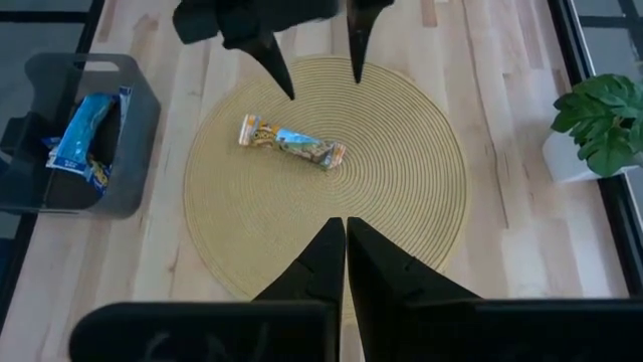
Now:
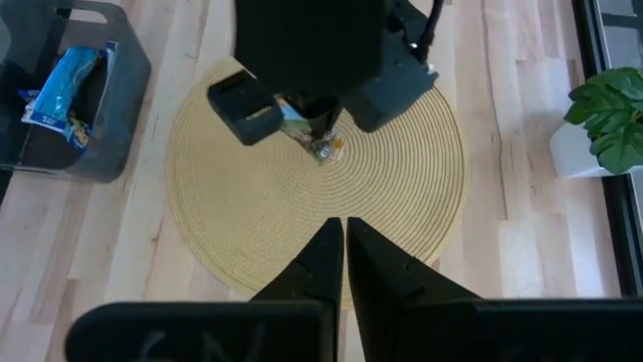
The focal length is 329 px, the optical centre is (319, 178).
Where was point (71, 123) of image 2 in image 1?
[91, 164]
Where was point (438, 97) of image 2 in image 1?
[435, 112]
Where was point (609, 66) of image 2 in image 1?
[593, 73]
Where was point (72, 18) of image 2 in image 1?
[87, 69]
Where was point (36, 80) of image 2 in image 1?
[57, 128]
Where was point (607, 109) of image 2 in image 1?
[589, 116]
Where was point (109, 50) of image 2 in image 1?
[121, 95]
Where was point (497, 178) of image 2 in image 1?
[495, 188]
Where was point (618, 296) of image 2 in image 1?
[625, 296]
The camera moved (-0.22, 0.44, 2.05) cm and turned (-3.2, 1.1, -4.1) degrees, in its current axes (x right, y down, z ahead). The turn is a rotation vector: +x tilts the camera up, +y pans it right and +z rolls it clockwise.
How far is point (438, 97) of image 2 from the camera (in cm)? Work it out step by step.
In image 1: (435, 112)
Lens distortion: small
Corrected for the turn = (435, 112) rotated by (3.2, -1.1, 4.1) degrees = (434, 102)
Disparity in y = 102 - 97 = 5 px, too small to triangulate
Estimated depth ≈ 43.1 cm
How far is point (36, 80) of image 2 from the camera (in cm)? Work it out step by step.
In image 1: (57, 128)
Lens distortion: small
Corrected for the turn = (57, 128) rotated by (3.2, -1.1, 4.1) degrees = (48, 89)
Disparity in x = 48 - 36 = 12 px
Pixels from centre = 48 - 319 = -271 px
Depth = (focal length * move right - pixels from centre * move ahead) / disparity = (329 * (-0.22) - (-271) * 2.05) / 12 = (-72.38 - (-555.55)) / 12 = 483.17 / 12 = 40.3 cm
